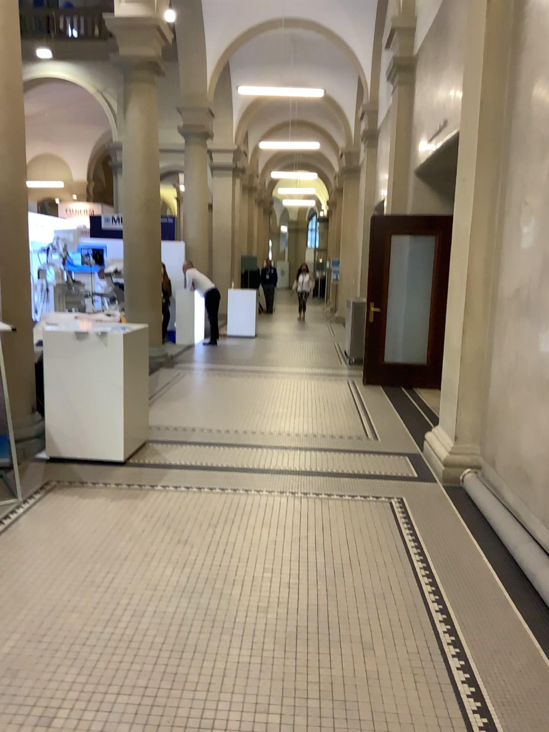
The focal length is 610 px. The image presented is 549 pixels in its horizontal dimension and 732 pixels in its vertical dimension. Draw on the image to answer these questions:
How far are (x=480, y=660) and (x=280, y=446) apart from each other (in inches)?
103

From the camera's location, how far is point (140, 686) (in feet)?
7.02

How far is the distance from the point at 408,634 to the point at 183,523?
1.45m

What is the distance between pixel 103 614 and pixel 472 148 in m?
3.66

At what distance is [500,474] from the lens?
12.7 ft

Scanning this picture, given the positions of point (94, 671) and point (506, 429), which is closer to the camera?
point (94, 671)

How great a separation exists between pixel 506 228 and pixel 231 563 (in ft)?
8.73

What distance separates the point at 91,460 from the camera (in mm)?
4488

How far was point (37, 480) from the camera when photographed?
3961 millimetres

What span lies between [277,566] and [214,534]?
47 cm

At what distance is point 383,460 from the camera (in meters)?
4.62

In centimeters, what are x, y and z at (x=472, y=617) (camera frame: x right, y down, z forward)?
(85, 111, 261)

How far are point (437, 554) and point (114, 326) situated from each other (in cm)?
276

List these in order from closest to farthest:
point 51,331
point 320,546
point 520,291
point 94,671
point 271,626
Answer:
point 94,671
point 271,626
point 320,546
point 520,291
point 51,331

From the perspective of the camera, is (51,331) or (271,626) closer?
(271,626)

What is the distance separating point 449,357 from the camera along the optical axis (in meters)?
4.57

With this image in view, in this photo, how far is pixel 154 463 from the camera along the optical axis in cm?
442

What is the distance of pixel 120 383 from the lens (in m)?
4.45

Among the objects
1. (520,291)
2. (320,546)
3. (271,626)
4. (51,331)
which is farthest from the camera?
(51,331)

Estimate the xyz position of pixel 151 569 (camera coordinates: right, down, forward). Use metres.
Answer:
(-0.58, 1.01, 2.93)

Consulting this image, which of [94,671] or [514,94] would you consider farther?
[514,94]

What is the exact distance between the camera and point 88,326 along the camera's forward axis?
4.54 metres

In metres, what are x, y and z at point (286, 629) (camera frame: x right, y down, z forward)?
(0.05, 1.11, 2.50)
